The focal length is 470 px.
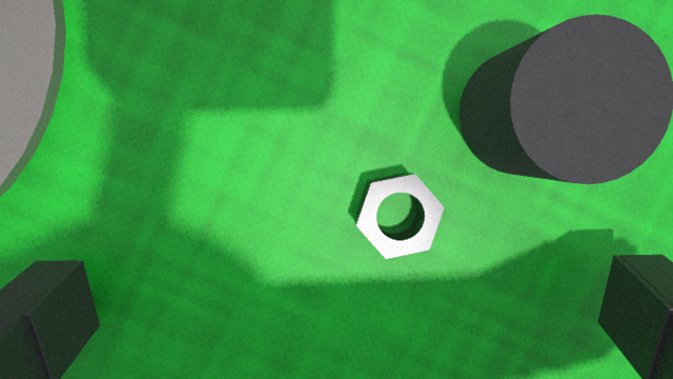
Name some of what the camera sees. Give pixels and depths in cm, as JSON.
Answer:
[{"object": "cap", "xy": [570, 102], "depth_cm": 7.6}, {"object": "nut", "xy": [419, 226], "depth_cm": 9.9}]

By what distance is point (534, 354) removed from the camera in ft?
0.36

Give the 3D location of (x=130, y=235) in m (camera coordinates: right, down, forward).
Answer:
(-0.045, 0.010, 0.102)

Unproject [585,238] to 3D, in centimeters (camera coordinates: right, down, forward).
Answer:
(5.7, 1.1, 10.7)

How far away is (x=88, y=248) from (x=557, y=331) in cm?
10.8

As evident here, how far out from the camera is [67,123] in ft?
0.33

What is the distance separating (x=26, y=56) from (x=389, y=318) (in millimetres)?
95

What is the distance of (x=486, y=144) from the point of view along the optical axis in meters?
0.09

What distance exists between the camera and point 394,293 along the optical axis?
10.6cm

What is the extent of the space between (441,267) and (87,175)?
8.1 centimetres

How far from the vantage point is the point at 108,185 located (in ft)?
0.33

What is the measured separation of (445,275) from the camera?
0.349 ft

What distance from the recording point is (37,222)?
10.1 centimetres

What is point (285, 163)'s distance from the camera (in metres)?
0.10
